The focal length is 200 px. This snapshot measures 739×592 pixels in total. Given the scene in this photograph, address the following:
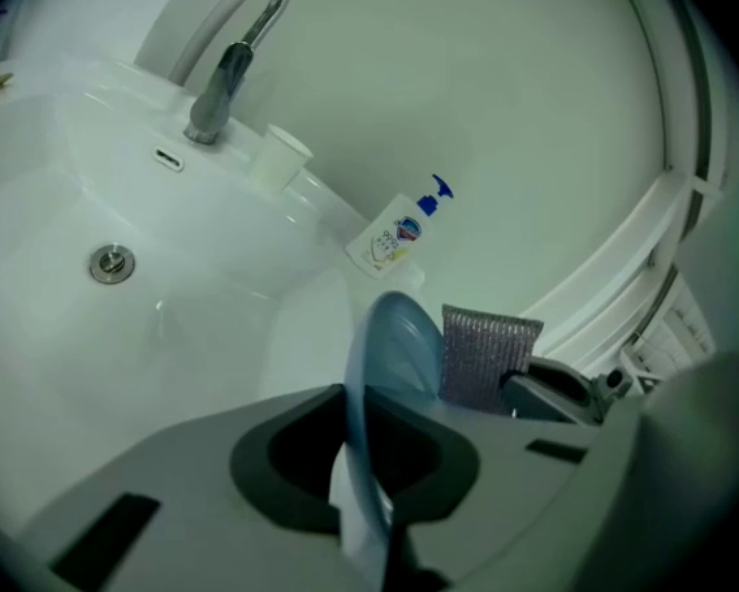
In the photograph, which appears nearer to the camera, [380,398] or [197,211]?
[380,398]

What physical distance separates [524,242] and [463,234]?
0.944 feet

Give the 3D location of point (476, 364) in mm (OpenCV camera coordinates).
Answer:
(97, 62, 163)

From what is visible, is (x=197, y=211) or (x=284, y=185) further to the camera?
(x=284, y=185)

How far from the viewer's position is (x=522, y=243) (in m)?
0.619

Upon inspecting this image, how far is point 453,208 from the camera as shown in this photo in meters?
0.505

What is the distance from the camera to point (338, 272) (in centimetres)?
30.2

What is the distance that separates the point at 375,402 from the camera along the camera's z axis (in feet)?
0.291

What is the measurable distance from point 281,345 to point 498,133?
686 millimetres

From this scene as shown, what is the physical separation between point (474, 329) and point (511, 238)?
642mm

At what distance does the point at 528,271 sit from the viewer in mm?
713

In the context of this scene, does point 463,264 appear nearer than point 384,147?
No

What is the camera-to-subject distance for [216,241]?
0.724 feet

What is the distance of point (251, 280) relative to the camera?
0.267 meters

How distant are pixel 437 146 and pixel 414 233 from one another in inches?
11.33

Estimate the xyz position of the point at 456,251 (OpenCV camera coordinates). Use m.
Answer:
(0.279, -0.140, 0.601)

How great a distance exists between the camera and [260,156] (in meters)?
0.193

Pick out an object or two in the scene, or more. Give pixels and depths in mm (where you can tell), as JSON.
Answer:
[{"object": "plate", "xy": [385, 375]}, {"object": "scrubber", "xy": [489, 354], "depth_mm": 152}]
